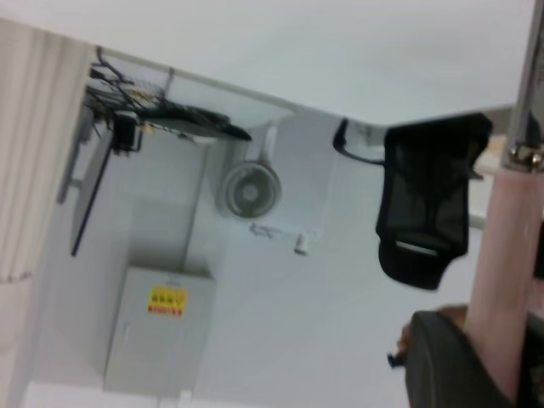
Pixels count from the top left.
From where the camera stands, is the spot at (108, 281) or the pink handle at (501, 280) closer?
The pink handle at (501, 280).
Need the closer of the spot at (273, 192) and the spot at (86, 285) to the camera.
The spot at (273, 192).
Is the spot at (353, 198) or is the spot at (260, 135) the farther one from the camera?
The spot at (353, 198).
